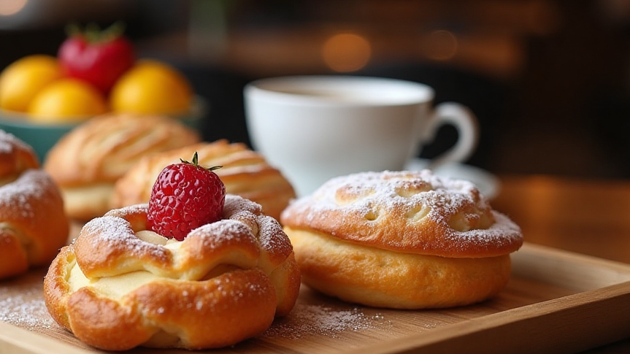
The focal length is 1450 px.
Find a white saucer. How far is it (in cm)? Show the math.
Pixel: (465, 173)
Edge pixels: (412, 160), (501, 186)
Apparent size = sqrt((501 - 412)^2 + (186 - 160)^2) = 93 px
Actual size: about 5.0 cm
Distance from the camera = focal length * actual size / apparent size = 1450 * 5.0 / 93 = 78.0 cm
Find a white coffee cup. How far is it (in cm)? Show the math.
Pixel: (349, 126)
Edge pixels: (247, 125), (478, 129)
Apparent size = sqrt((478 - 247)^2 + (129 - 125)^2) = 231 px
Actual size: about 11.3 cm
Distance from the camera = focal length * actual size / apparent size = 1450 * 11.3 / 231 = 70.9 cm
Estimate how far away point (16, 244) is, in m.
0.597
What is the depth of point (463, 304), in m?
0.571
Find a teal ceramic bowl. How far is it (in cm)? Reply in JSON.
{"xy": [58, 129], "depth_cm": 76.5}
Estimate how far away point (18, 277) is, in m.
0.607
